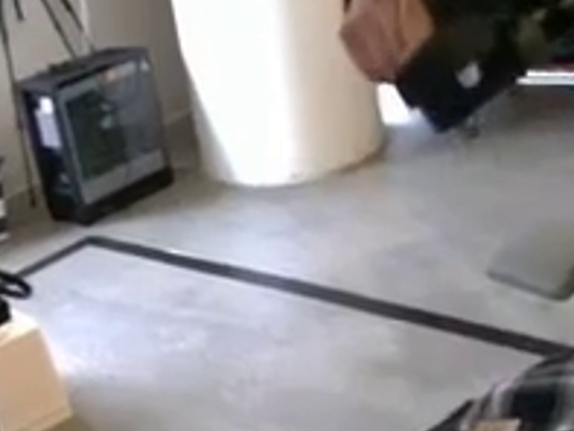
depth difference (the surface at (24, 263) farther than the surface at (222, 420)) (m): 1.13
distance from camera to the surface at (56, 211) (m): 3.69
lens-to-surface at (438, 403) distance (m): 2.14
the surface at (50, 45)–the surface at (24, 263) distance (m): 0.98
the surface at (50, 45) observed depth (m): 3.79
est. distance the surface at (91, 417) to the surface at (222, 420) (m): 0.35
3D dist the surface at (438, 403) to the surface at (345, 289) (m): 0.67
